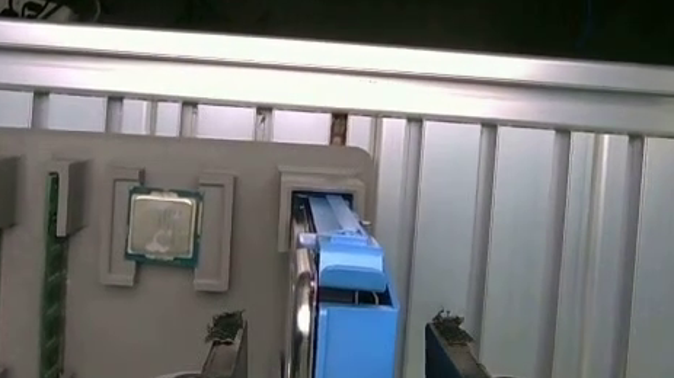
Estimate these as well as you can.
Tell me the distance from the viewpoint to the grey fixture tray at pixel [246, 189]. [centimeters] About 29.5 cm
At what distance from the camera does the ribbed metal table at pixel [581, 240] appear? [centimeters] About 30.5 cm
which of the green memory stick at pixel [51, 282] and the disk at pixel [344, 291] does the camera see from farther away The green memory stick
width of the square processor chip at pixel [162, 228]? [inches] About 1.4 in
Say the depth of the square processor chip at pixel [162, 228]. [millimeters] About 283 mm
